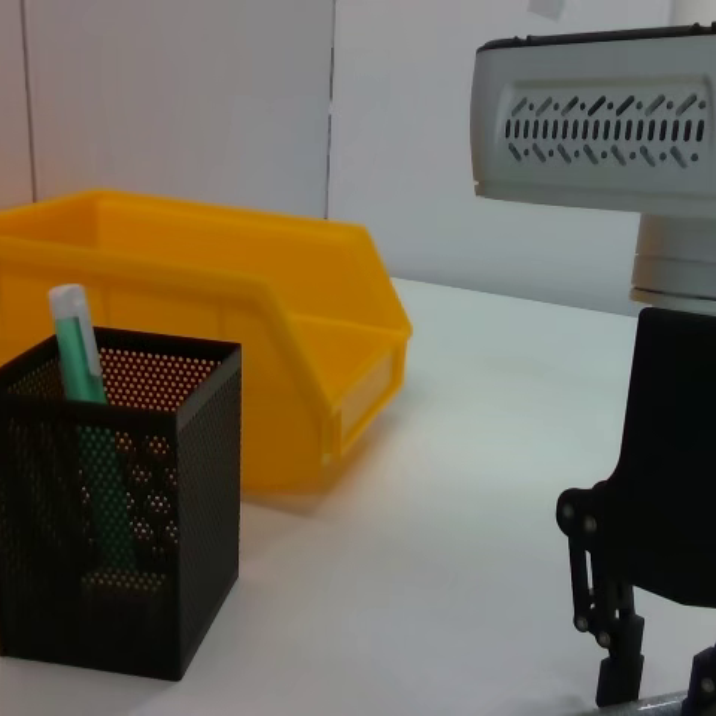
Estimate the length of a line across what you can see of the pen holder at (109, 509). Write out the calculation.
Real size ≈ 13.3 cm
Edge pixels: (105, 328), (105, 670)
Apparent size = 670 - 328 = 342 px
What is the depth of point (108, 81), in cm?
58.4
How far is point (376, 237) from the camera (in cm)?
93.1
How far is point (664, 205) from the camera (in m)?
0.234
